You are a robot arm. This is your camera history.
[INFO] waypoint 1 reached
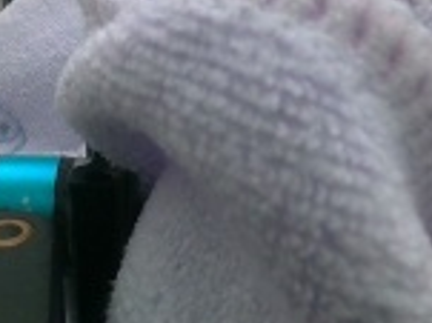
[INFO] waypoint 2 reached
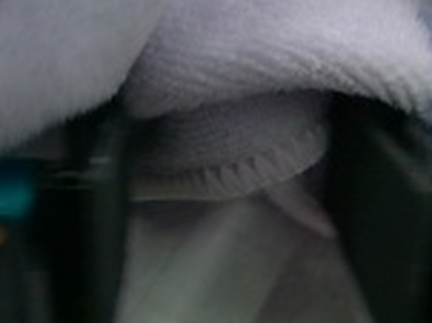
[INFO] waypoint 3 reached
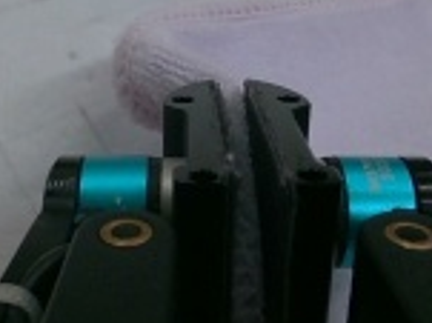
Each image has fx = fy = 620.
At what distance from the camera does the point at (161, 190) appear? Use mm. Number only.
84

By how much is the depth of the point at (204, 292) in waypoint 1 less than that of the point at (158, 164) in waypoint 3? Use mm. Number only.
22

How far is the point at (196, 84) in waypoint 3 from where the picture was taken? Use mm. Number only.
110

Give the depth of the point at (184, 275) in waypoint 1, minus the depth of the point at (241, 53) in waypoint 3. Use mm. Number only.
-92

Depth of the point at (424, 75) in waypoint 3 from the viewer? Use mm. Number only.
177

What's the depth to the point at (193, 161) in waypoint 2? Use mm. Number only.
92

